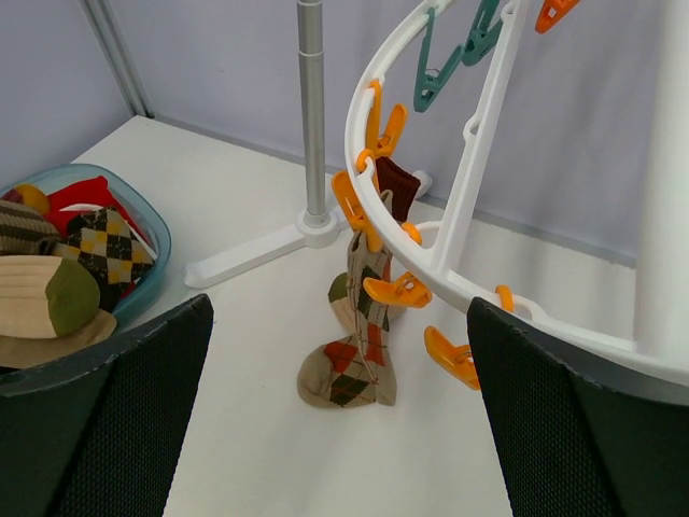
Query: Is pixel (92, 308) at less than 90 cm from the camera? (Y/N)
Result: Y.
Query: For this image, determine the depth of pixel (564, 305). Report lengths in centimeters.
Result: 50.8 cm.
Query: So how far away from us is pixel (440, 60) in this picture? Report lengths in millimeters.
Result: 499 mm.
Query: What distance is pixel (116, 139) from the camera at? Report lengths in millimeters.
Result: 730 mm.
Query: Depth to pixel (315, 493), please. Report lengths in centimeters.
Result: 38.3 cm.
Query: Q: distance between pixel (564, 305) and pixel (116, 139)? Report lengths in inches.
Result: 29.5 in.
